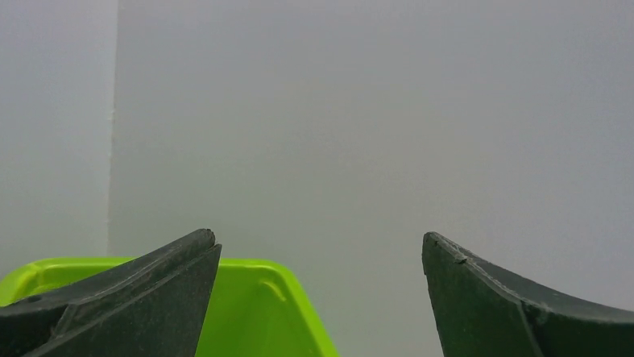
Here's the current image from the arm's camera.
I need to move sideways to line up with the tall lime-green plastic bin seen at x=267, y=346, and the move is 77mm to the left.
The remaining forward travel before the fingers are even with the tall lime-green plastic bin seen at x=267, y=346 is 52mm.
